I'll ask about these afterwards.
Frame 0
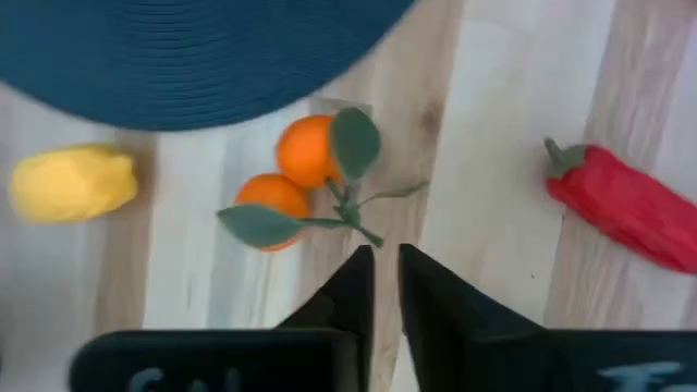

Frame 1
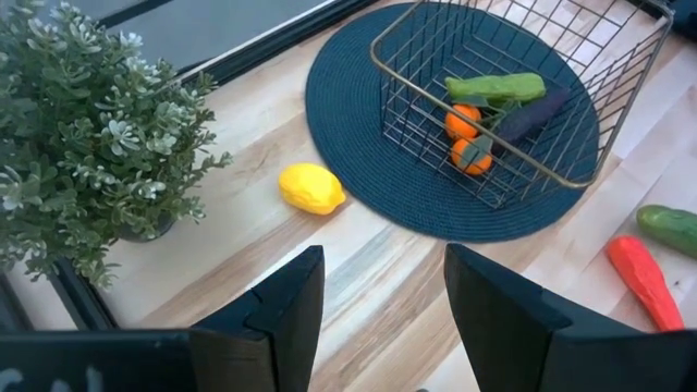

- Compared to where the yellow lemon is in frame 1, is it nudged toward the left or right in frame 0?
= left
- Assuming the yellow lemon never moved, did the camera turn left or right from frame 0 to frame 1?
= left
